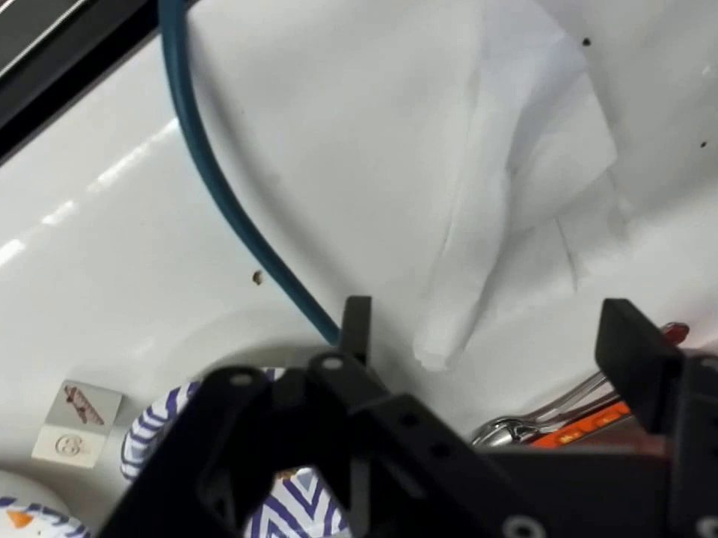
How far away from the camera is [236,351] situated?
0.29 meters

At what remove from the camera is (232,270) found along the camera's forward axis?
0.26 m

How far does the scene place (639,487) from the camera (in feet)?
0.28

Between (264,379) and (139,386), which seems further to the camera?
(139,386)

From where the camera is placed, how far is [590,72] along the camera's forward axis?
22.4 cm

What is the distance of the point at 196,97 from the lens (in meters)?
0.21

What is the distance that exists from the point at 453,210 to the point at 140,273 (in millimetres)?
149

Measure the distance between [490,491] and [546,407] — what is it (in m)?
0.30

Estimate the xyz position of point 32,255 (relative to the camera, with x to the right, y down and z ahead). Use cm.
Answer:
(-14.4, -0.6, 25.0)

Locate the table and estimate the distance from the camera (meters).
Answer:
[126, 240], 0.250 meters

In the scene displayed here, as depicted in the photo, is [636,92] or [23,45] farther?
[636,92]

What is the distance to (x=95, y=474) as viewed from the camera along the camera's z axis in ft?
1.12

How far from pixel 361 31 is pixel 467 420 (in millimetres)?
245

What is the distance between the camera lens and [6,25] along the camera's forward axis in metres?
0.20

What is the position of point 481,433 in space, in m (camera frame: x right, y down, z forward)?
(0.080, 0.108, 0.357)

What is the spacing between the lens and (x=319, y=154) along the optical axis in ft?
0.77

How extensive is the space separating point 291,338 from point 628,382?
185 millimetres

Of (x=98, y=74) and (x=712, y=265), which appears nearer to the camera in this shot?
(x=98, y=74)

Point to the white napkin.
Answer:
(543, 164)
